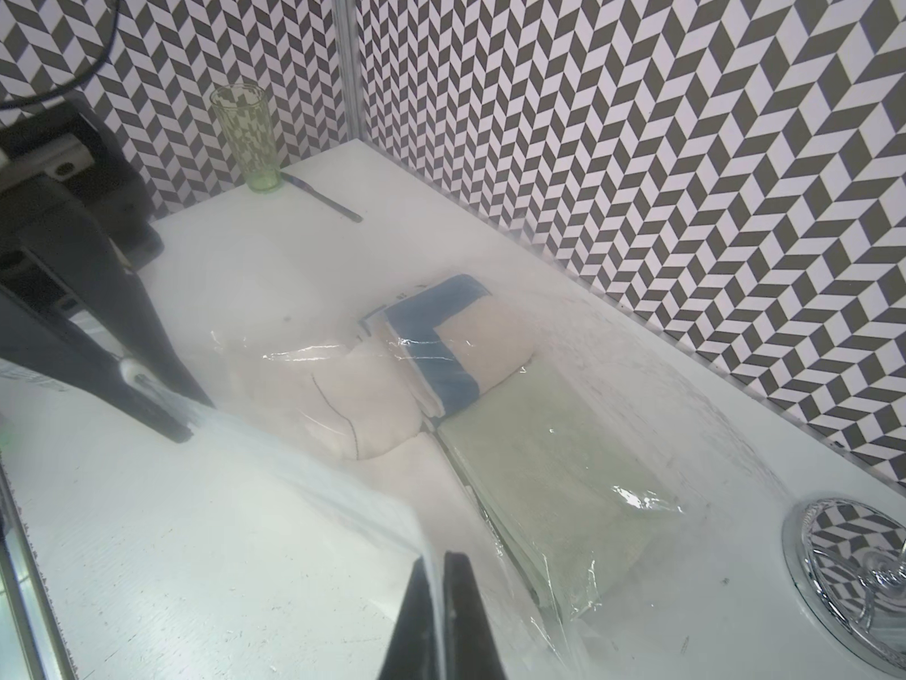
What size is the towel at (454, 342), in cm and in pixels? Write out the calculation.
Actual size ≈ 16.8 cm
Opposite edges: (420, 292), (487, 390)
Size in pixels = sqrt((487 - 420)^2 + (390 - 292)^2) = 119 px
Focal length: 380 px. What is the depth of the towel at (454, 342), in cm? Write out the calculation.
Depth = focal length * actual size / size in pixels = 380 * 16.8 / 119 = 53.6 cm
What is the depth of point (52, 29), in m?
0.46
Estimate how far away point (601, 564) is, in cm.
36.9
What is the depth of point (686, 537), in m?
0.39
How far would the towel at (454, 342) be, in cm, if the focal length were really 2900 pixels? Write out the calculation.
Depth = focal length * actual size / size in pixels = 2900 * 16.8 / 119 = 409.4 cm
